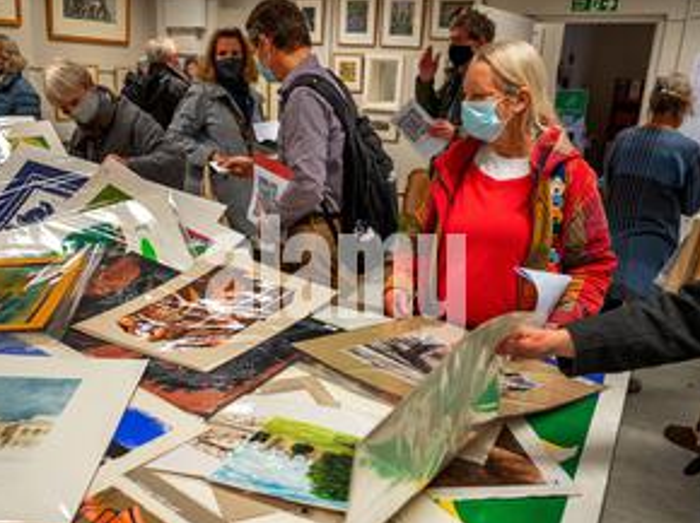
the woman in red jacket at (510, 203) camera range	1.70 m
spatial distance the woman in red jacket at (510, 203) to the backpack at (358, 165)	0.74 m
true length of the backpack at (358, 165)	0.53 m
